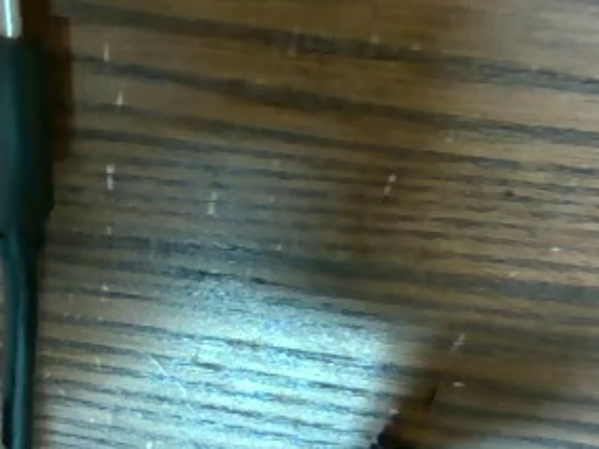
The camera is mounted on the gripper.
camera distance the spot at <362, 389> minus the spot at <497, 30>: 0.022 meters
the spot at <435, 339> depth from viewpoint: 0.089 meters
the spot at <53, 218> distance to camera: 0.083 meters
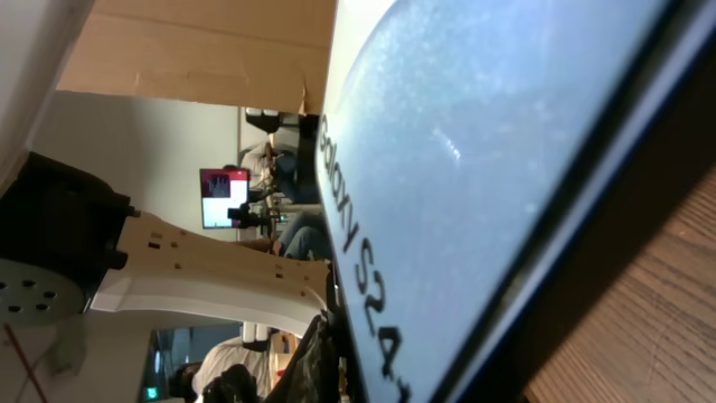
camera distance the spot at <121, 56> minus the spot at <82, 172>: 0.416 meters
the spot at <263, 368> depth from viewpoint: 1.733 meters
the spot at <145, 115> distance to camera: 3.450 meters
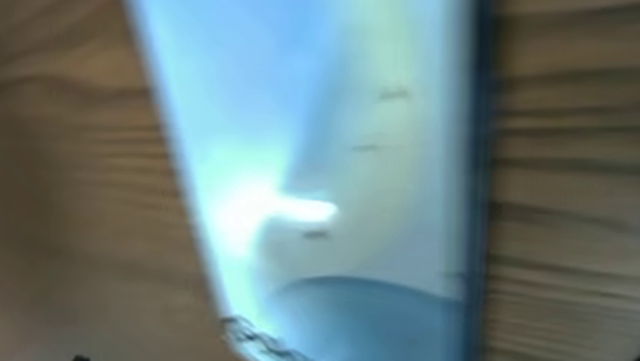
camera distance the spot at <121, 334> minus the spot at <273, 296>: 0.110 meters
the spot at <613, 254> depth from viewpoint: 0.082 meters
the spot at <14, 306> distance to camera: 0.345 meters
